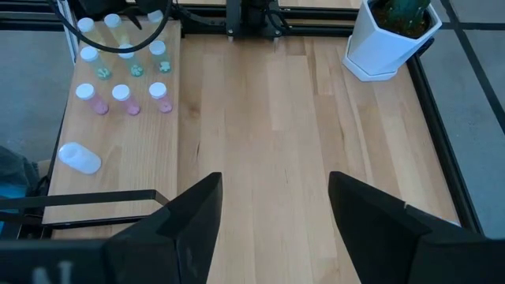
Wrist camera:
Trimming the image from the top edge downward, which of the round cap at column 121, row 90 or the small white-capped medicine bottle at column 76, row 155 stays visible longer? The small white-capped medicine bottle.
As the wrist camera sees it, which direction, left or right, brings the gripper toward contact with the round cap at column 121, row 90? Left.
Going by the picture, should the small white-capped medicine bottle at column 76, row 155 be shifted right or left to make it less off-centre? Right.
